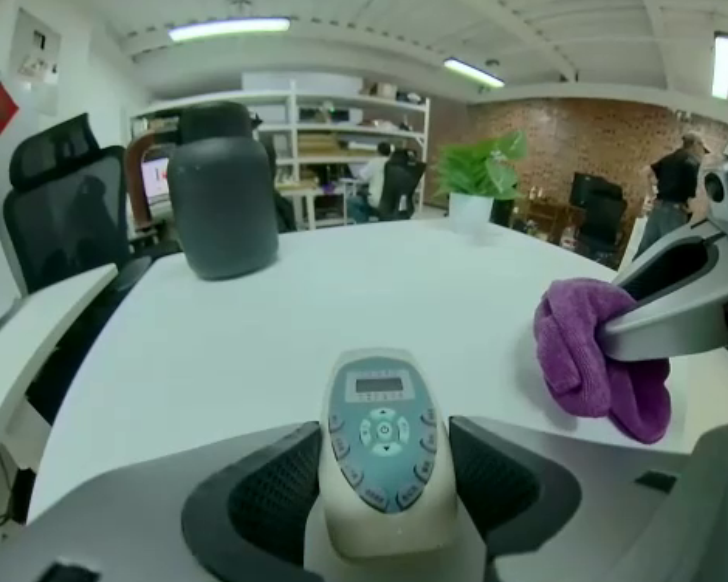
sensor-to-spot at (216,206) distance:
24.5 centimetres
the remote control at (381,445) depth value:
8.9 centimetres
depth of the spot at (454,288):
26.3 centimetres
the spot at (357,130) distance from lens:
282.7 centimetres
the spot at (254,160) distance from lens:
26.1 centimetres
the spot at (484,372) or the spot at (217,313) farther away:
The spot at (217,313)
the spot at (256,332) camera depth:
19.5 centimetres
